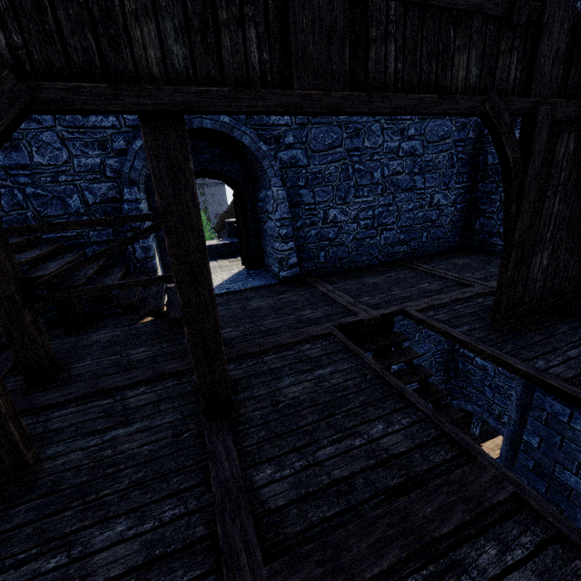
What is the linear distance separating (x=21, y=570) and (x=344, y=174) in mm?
8054

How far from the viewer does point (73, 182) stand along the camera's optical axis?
5586mm

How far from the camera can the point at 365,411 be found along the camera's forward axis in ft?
10.6

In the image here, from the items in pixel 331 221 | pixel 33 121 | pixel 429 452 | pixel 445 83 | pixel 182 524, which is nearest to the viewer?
pixel 182 524

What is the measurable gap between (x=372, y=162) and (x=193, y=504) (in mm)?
7931

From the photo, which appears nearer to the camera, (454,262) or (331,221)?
(331,221)

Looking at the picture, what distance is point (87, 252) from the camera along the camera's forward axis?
6.00m

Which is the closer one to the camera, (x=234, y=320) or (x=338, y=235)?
(x=234, y=320)

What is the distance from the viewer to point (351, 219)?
793 cm

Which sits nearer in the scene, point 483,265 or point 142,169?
point 142,169

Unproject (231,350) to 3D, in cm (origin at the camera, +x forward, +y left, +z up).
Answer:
(458, 92, -95)

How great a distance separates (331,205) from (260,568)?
7.10 meters

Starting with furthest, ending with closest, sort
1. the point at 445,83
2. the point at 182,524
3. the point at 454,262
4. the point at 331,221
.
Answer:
1. the point at 454,262
2. the point at 331,221
3. the point at 445,83
4. the point at 182,524

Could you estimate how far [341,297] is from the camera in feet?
20.9

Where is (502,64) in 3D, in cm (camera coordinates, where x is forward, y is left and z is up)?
(322, -235, 250)

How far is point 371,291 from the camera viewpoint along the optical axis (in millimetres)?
6637

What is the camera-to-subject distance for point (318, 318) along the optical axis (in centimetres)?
554

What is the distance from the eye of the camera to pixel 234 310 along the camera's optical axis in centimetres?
618

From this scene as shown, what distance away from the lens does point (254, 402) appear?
3.48 m

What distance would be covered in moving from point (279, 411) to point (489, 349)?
122 inches

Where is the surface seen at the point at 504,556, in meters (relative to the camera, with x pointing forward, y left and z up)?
(1.92, -1.41, -1.76)

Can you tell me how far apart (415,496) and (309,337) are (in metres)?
2.74

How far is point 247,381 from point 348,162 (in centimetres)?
608
